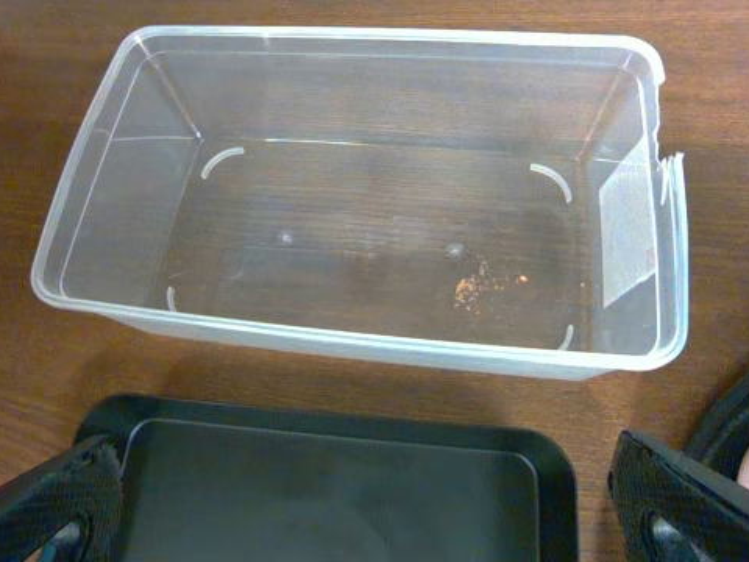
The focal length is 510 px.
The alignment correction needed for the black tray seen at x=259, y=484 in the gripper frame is 6.5 centimeters left and 16.7 centimeters down.
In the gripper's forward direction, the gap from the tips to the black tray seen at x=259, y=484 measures 14.5 centimeters.
